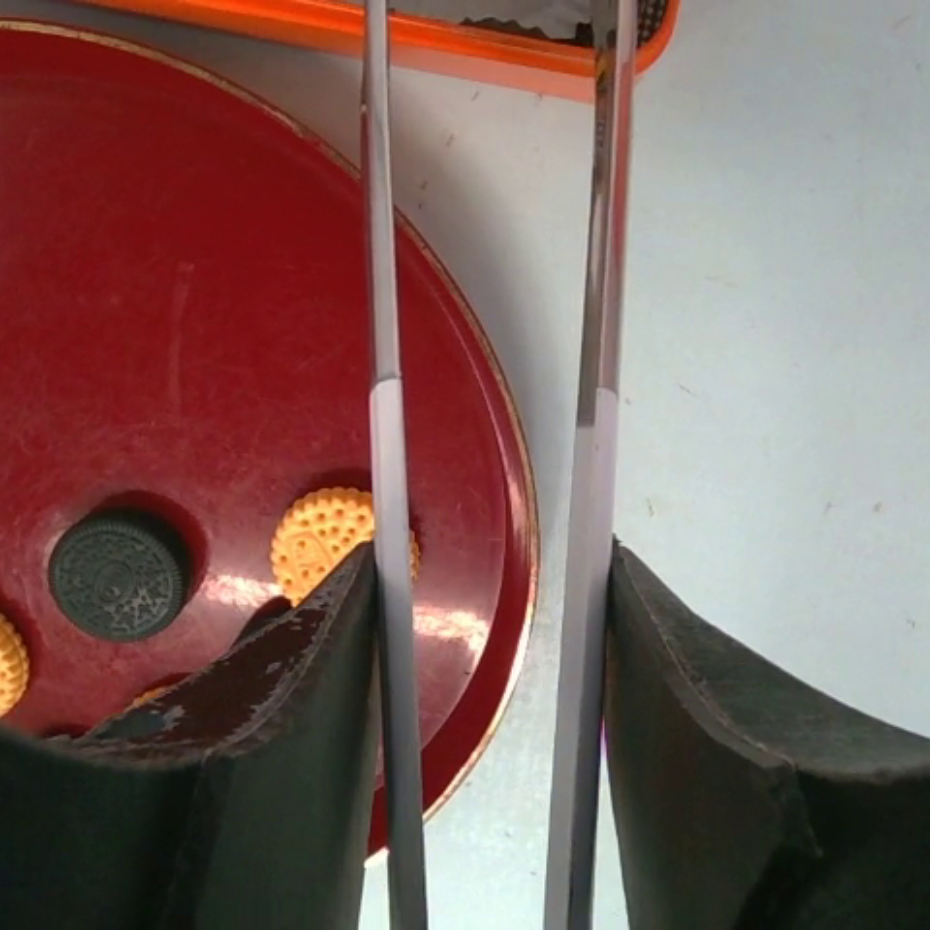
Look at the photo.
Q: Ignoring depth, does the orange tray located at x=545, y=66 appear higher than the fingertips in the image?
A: Yes.
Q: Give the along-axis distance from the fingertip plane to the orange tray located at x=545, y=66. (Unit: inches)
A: Close to 4.5 in.
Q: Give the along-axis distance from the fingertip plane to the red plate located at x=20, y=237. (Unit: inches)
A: Close to 5.3 in.
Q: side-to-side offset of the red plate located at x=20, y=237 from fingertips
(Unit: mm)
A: 147 mm to the left.
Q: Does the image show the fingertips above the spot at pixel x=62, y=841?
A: Yes.
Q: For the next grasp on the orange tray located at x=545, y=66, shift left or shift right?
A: Right, no doubt.
